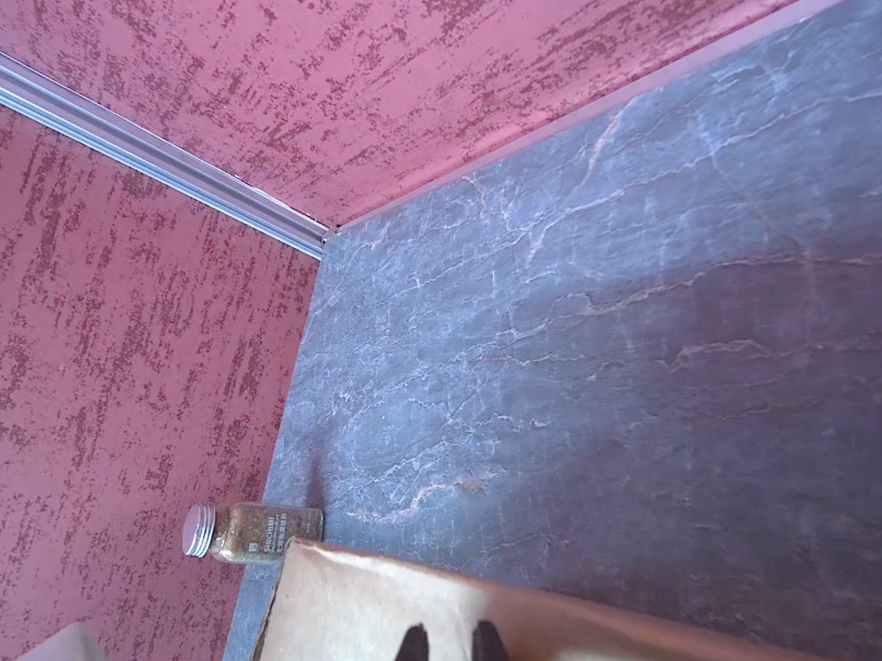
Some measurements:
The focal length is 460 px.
To keep the spice jar in the shot while discarding one half, right or left, which half goes?
right
If this picture were projected onto a screen, which side would the silver metal lid be on for the audience in front: left or right?
left
